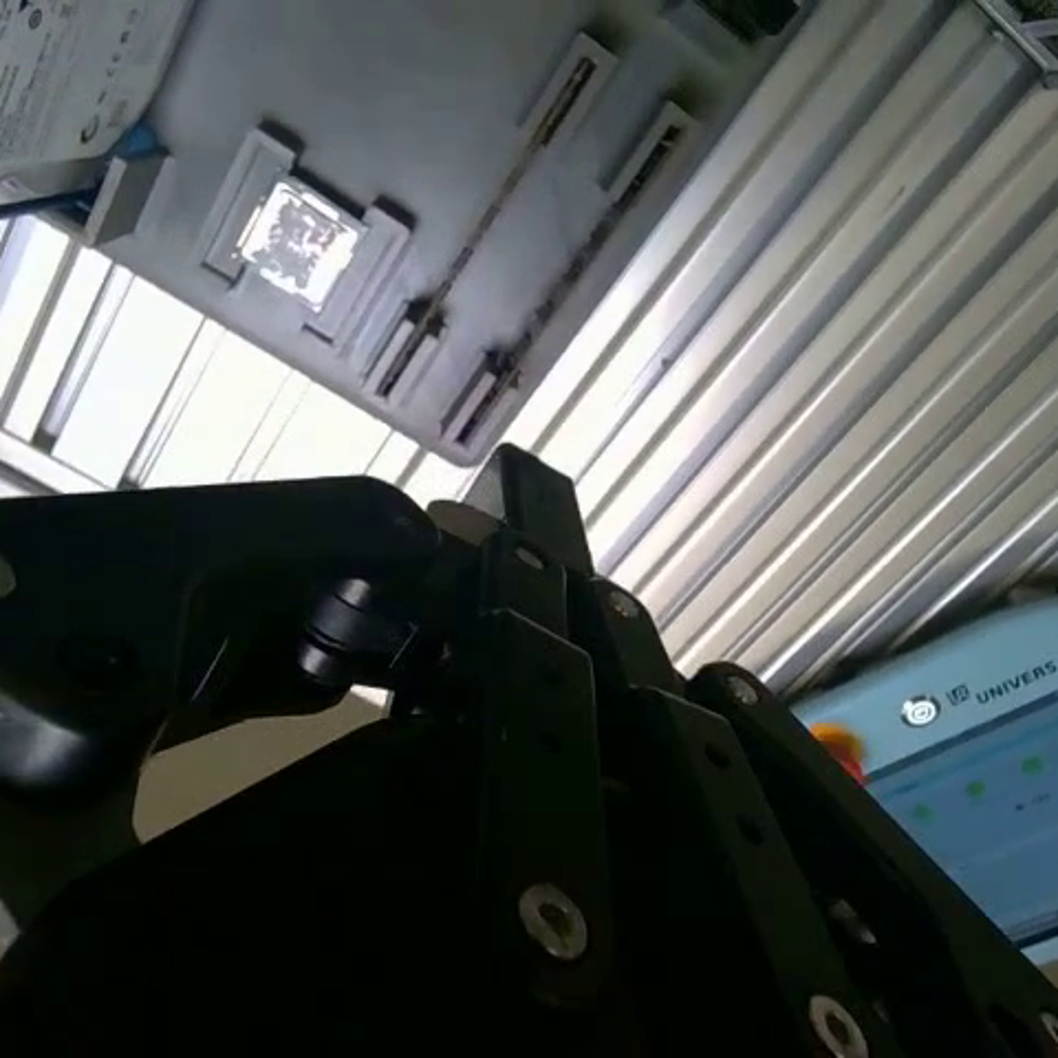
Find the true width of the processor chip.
Around 3.6 centimetres.
